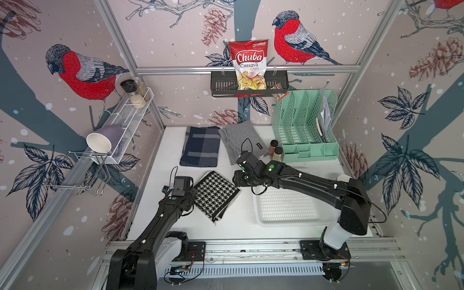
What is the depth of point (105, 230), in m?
0.750
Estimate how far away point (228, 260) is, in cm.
73.7
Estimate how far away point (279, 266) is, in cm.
71.7
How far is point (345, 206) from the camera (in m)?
0.424
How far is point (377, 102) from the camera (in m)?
0.850
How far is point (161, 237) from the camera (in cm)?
50.0
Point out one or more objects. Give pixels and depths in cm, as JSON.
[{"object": "navy plaid folded scarf", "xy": [201, 146], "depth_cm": 109.9}, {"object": "aluminium frame rail", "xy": [270, 70], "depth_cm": 95.5}, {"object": "orange spice jar", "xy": [273, 143], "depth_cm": 100.9}, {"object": "purple paper cup", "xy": [104, 141], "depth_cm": 61.9}, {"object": "beige spice jar", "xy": [278, 152], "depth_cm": 97.0}, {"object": "chrome wire cup holder", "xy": [81, 172], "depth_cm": 60.2}]
